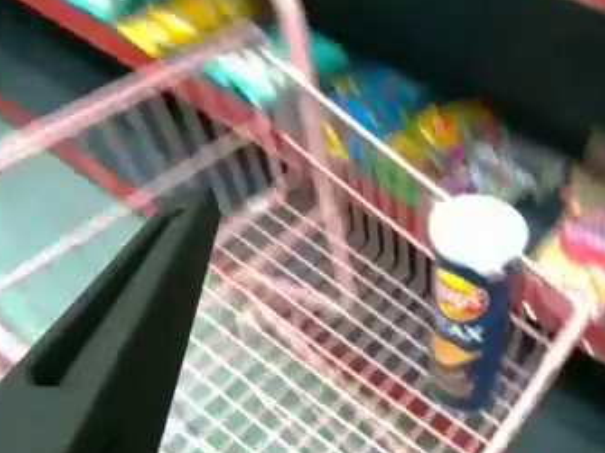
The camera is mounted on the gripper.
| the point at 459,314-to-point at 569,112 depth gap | 441 millimeters |
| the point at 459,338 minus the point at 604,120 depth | -385 millimeters |
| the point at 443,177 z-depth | 801 millimeters |
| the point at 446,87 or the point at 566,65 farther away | the point at 446,87 |
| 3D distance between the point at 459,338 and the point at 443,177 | 394 millimeters |
